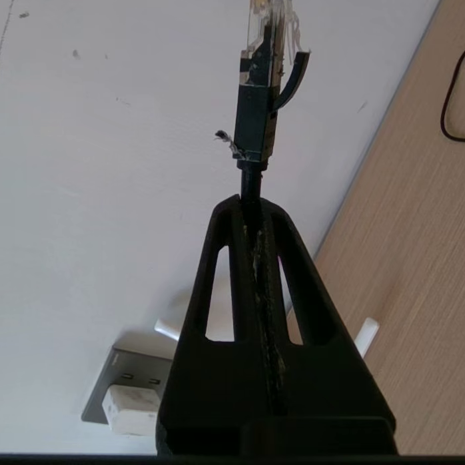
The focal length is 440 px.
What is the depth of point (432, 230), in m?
0.396
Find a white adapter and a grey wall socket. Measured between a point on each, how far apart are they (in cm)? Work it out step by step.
White adapter: pixel (132, 410), depth ≈ 43.2 cm
Grey wall socket: pixel (116, 373), depth ≈ 45.1 cm
Offset across the image ≈ 3.6 cm
Depth offset = 45.1 − 43.2 = 1.9 cm
Distance = √(offset across the image² + depth offset²) = √(3.6² + 1.9²) = 4.1 cm
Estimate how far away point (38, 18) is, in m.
0.354
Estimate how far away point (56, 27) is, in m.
0.360
